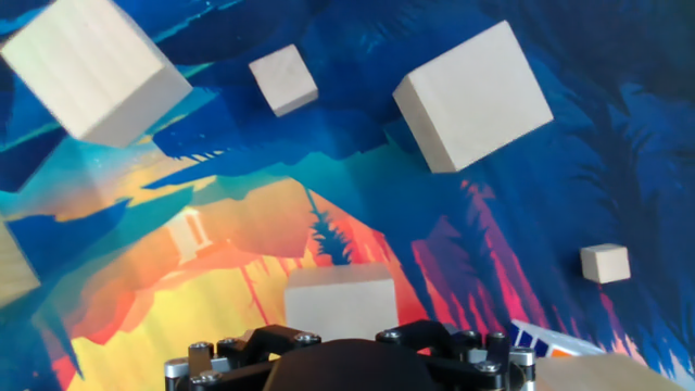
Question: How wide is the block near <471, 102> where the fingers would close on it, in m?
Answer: Around 0.075 metres across.

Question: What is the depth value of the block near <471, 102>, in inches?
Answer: I'd estimate 10.2 inches.

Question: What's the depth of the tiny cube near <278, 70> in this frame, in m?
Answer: Estimated at 0.284 metres.

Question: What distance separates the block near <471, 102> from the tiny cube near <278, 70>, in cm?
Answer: I get 11.1 centimetres.

